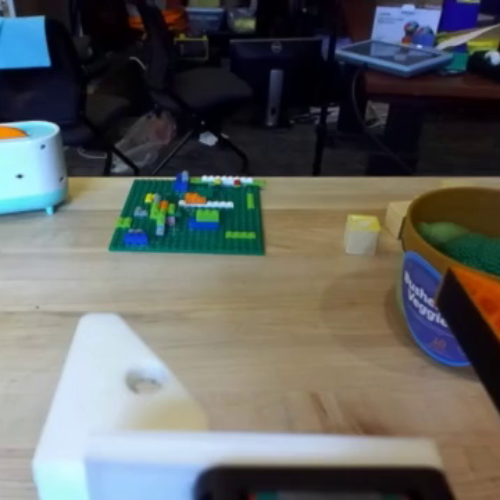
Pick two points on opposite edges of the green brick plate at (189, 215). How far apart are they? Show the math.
Physical span ~ 16.1 cm
Opposite edges: (121, 211), (261, 215)
Span in pixels = sqrt((261 - 121)**2 + (215 - 211)**2) = 140 px
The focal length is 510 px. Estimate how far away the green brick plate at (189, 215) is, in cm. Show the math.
Distance = focal length * physical span / span in pixels = 510 * 16.1 / 140 = 58.6 cm
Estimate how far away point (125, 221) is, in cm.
56.3
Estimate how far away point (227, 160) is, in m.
2.772
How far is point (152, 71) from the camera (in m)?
2.171
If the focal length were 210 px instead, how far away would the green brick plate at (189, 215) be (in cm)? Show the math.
Distance = focal length * physical span / span in pixels = 210 * 16.1 / 140 = 24.2 cm
